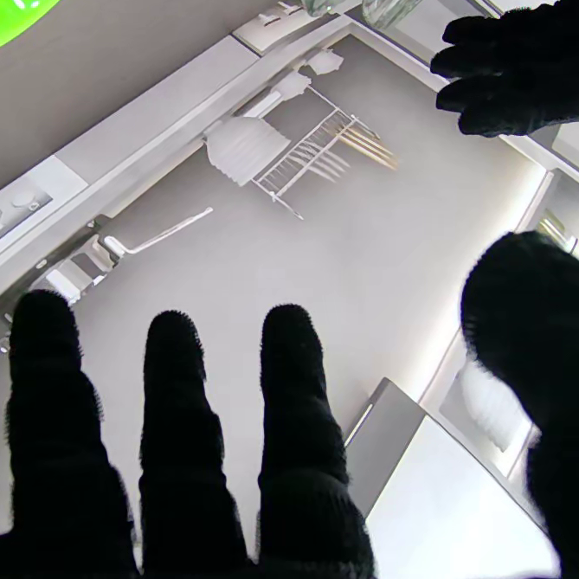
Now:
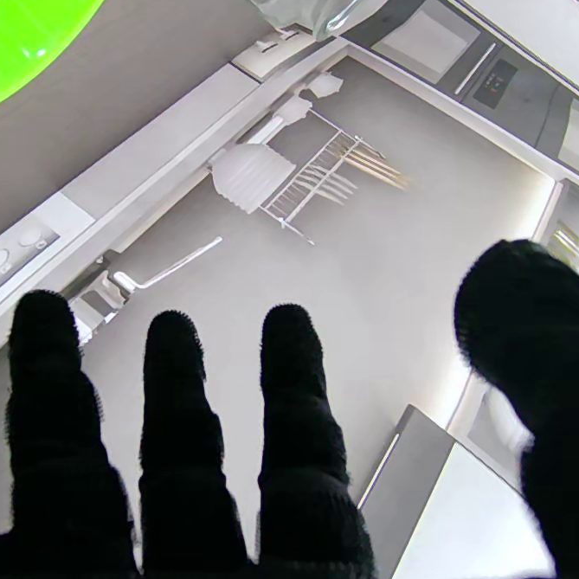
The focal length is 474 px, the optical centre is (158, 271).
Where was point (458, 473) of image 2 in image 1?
[426, 445]
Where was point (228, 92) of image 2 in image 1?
[228, 64]
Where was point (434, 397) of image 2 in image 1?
[408, 372]
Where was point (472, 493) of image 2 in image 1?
[440, 466]
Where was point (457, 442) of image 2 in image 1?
[428, 415]
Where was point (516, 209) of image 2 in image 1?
[504, 196]
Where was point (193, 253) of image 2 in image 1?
[183, 222]
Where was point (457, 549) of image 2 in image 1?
[418, 514]
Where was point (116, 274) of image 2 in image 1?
[106, 239]
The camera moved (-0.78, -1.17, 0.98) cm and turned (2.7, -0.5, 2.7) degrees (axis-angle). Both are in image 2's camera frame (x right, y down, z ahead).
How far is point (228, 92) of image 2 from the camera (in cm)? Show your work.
Same point in image 1: (228, 64)
Lens distortion: small
With the camera's turn undone = (228, 64) rotated by (-2.7, 0.5, -2.7) degrees = (222, 87)
Shift in x = 222 - 228 = -6 px, too small to triangulate
Depth: about 64.8 cm
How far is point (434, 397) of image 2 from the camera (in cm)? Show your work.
Same point in image 1: (408, 372)
Lens distortion: small
With the camera's turn undone = (408, 372) rotated by (-2.7, 0.5, -2.7) degrees = (421, 384)
Shift in x = 421 - 434 = -13 px
Pixels from centre = 421 - 158 = 263 px
Depth = (focal length * move right - pixels from centre * move ahead) / shift = (474 * (-0.78) - 263 * 0.98) / (-13) = (-369.72 - 257.74) / (-13) = -627.46 / (-13) = 48.3 cm
